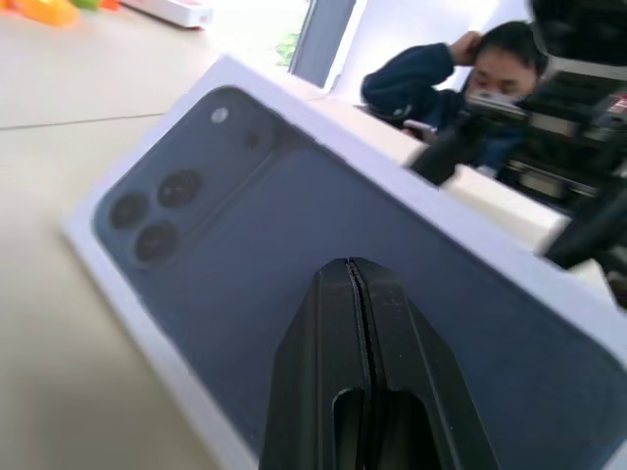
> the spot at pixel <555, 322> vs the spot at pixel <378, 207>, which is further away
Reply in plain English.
I think the spot at pixel <378, 207>.
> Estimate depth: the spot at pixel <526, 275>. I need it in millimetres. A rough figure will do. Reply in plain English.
Estimated at 95 millimeters.
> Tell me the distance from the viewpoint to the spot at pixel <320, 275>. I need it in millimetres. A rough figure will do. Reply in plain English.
That's 82 millimeters.
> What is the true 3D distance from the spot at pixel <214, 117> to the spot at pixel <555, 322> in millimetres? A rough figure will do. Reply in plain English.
~125 millimeters
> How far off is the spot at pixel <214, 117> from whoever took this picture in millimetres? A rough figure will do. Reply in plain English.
I'd estimate 142 millimeters.
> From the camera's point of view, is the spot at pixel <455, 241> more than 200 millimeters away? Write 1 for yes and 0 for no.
0
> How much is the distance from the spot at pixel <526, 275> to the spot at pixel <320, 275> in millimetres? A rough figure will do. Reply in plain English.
53 millimeters
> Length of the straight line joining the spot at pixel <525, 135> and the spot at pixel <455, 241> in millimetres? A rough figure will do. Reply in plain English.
~111 millimeters
